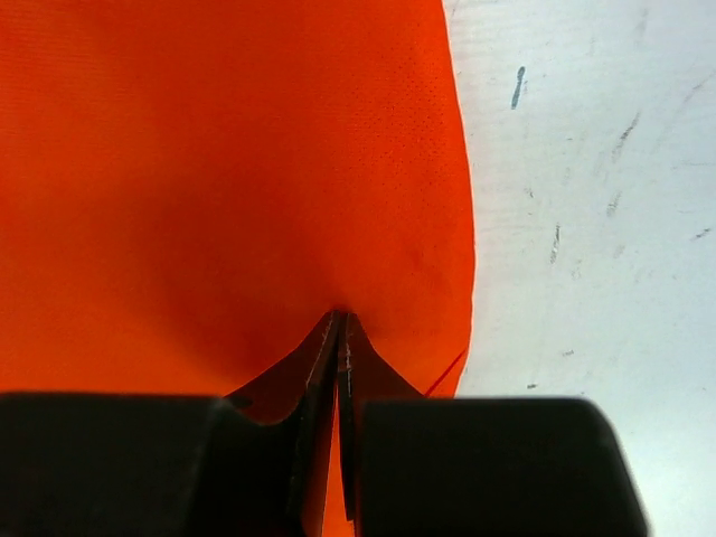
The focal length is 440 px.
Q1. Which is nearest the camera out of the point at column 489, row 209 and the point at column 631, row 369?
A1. The point at column 489, row 209.

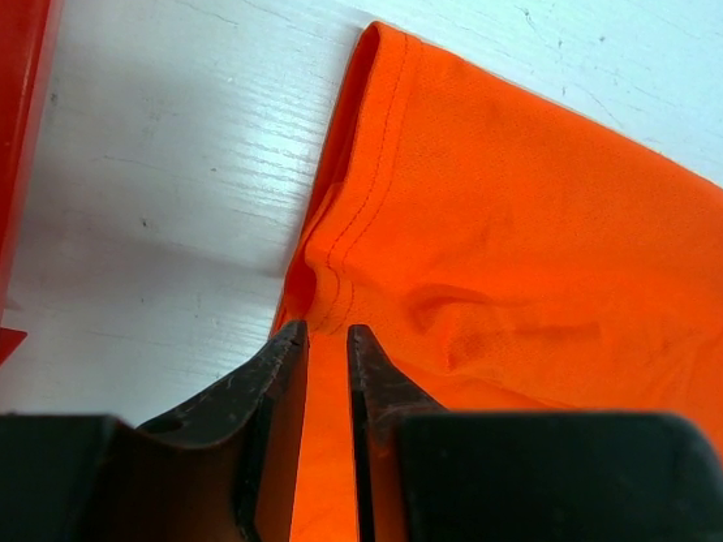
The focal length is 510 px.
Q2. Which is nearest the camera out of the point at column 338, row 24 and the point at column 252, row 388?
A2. The point at column 252, row 388.

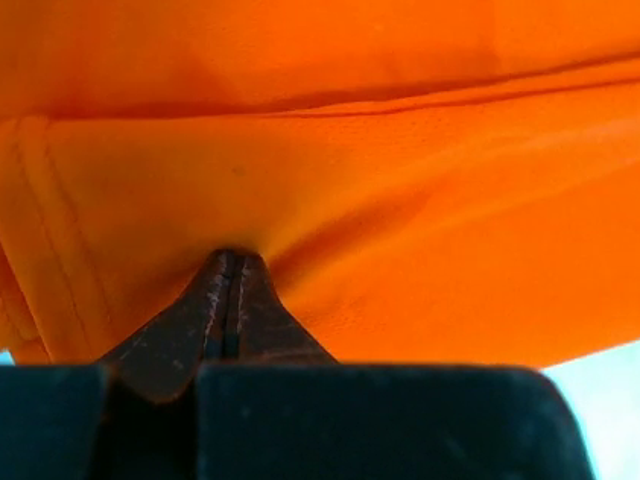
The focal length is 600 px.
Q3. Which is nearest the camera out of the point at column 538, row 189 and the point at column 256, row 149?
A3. The point at column 256, row 149.

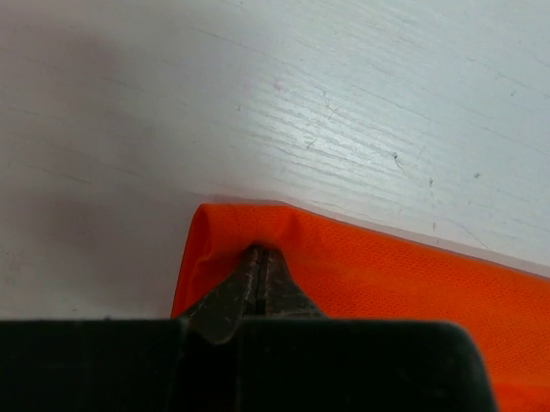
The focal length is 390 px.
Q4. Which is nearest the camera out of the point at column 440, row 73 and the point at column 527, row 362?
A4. The point at column 440, row 73.

